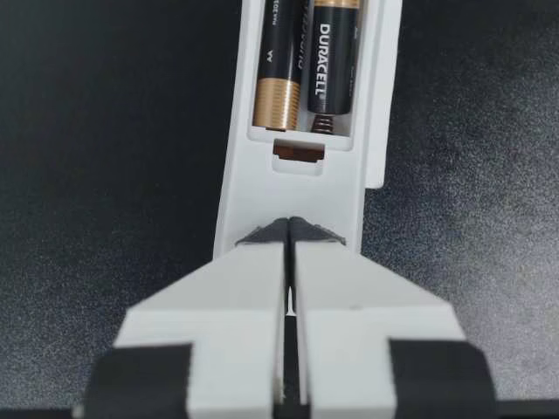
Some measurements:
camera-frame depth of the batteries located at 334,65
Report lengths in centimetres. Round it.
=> Its depth is about 17 centimetres.
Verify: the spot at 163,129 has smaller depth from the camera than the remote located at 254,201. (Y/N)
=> N
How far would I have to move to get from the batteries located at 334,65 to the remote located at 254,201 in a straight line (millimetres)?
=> ~49 millimetres
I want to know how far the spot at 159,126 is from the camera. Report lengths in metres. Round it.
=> 0.20 metres from the camera.
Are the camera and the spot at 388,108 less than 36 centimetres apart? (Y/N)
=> Y
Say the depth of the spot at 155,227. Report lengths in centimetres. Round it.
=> Around 20 centimetres.
